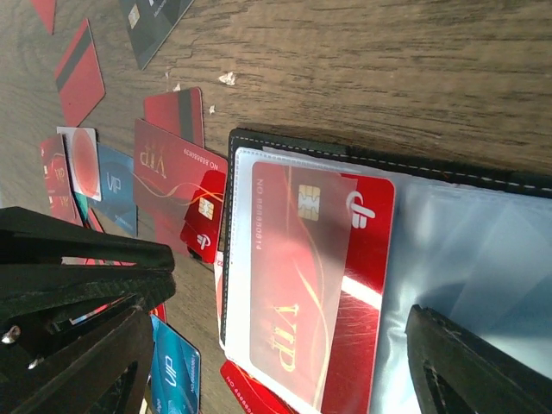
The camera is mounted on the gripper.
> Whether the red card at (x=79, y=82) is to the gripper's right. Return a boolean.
false
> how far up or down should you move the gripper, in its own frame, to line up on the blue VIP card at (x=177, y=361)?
down: 10.6 centimetres
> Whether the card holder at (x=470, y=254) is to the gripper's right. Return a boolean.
true
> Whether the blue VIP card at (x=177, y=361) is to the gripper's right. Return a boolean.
false
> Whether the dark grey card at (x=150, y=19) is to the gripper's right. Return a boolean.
false
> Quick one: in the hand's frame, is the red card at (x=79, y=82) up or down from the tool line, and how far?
up: 5.1 centimetres
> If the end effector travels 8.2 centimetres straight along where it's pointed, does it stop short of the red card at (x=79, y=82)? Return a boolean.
true
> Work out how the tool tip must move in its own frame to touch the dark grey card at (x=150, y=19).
left: 6.7 centimetres / up: 8.6 centimetres / forward: 12.4 centimetres
